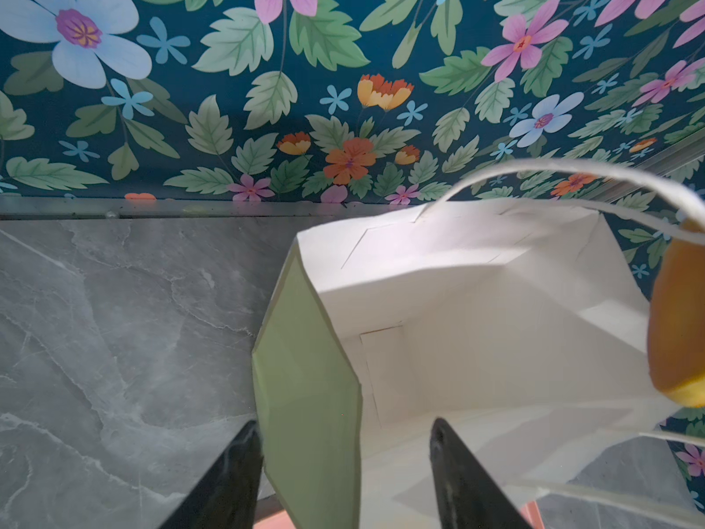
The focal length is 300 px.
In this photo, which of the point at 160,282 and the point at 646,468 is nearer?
the point at 160,282

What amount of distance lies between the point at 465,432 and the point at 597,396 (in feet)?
0.321

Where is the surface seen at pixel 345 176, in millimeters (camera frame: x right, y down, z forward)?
(-11, -117, 424)

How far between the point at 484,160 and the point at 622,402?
363 mm

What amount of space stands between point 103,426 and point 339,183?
14.53 inches

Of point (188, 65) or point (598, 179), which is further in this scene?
point (598, 179)

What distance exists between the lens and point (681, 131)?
1.681 ft

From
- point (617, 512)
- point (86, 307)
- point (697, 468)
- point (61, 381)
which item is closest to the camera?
point (61, 381)

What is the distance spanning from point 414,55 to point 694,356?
11.33 inches

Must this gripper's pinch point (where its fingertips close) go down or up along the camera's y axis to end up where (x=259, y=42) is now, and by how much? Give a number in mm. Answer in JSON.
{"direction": "up", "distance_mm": 223}

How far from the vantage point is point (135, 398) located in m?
0.287

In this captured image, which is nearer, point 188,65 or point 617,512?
point 188,65

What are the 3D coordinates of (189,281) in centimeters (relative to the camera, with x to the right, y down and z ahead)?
(-19.0, 1.8, 34.2)

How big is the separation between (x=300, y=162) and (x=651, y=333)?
0.350 m

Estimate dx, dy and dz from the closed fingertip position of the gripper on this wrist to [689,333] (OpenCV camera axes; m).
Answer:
(0.132, -0.027, 0.021)

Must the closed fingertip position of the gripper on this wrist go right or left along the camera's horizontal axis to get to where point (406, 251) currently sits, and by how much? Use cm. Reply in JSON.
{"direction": "right", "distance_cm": 3.7}

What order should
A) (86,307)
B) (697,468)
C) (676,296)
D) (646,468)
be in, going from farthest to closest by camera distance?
(697,468) → (646,468) → (86,307) → (676,296)

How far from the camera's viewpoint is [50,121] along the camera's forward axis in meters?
0.259

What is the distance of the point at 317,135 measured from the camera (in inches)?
13.57

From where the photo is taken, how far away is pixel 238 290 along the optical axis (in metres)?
0.359

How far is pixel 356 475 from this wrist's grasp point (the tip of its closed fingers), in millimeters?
15

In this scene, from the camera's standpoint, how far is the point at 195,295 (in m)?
0.339

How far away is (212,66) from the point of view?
25.2 cm

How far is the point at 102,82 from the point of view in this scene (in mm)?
241

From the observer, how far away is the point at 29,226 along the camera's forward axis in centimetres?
30.3

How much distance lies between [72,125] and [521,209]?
0.384 m

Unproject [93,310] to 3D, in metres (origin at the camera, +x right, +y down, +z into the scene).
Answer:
(-0.267, 0.044, 0.299)
